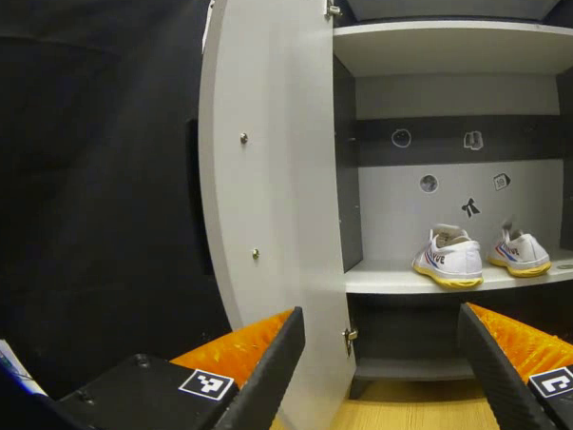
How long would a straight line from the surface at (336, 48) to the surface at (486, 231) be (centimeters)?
Around 54 cm

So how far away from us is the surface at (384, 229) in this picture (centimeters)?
Around 66 cm

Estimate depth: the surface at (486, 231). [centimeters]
Around 57 cm

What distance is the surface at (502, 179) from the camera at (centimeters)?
Around 53 cm

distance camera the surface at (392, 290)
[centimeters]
Around 43 cm

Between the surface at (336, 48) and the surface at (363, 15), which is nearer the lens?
The surface at (336, 48)

